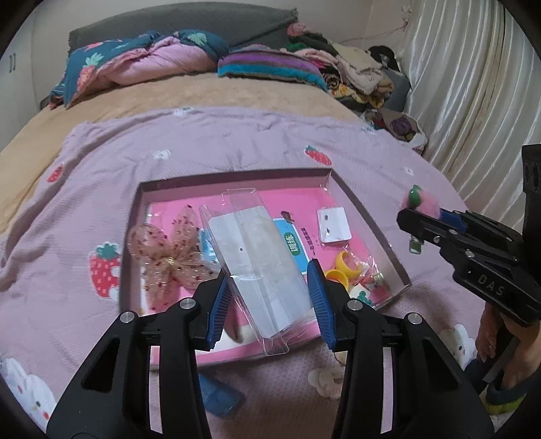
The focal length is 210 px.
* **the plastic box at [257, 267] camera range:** 10 cm
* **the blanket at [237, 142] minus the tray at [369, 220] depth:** 13 cm
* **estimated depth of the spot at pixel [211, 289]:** 9 cm
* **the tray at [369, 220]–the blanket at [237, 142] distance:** 29 cm
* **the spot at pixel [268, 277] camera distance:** 10 cm
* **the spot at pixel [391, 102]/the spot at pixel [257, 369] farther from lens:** The spot at pixel [391, 102]
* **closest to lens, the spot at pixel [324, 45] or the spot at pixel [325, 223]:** The spot at pixel [325, 223]
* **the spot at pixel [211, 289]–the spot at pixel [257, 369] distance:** 13 cm
